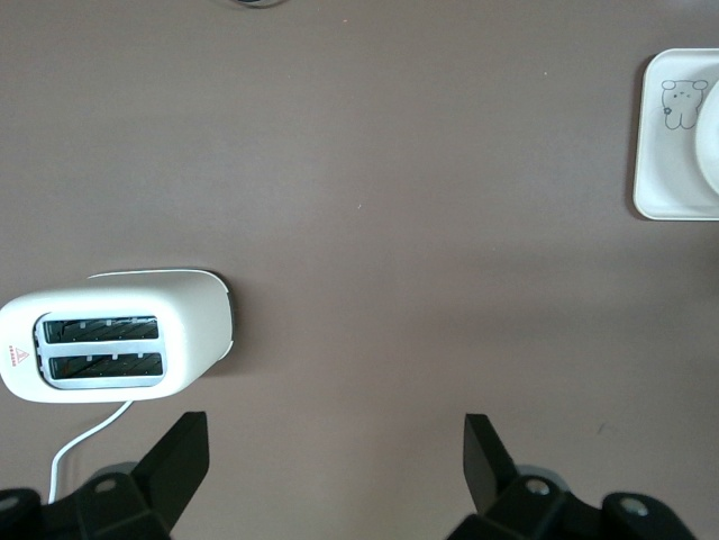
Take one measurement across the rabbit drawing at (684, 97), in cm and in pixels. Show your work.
Physical span ≈ 6.1 cm
Opposite edges: (684, 81), (684, 128)
Apparent span = 128 − 81 = 47 px
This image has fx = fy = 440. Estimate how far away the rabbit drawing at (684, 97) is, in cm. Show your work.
Depth = focal length × physical span / apparent span = 440 × 6.1 / 47 = 57.1 cm
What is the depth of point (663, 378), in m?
0.630
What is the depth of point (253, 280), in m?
0.625
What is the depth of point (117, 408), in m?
0.652
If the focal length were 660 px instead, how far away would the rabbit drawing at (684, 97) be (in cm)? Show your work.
Depth = focal length × physical span / apparent span = 660 × 6.1 / 47 = 85.7 cm
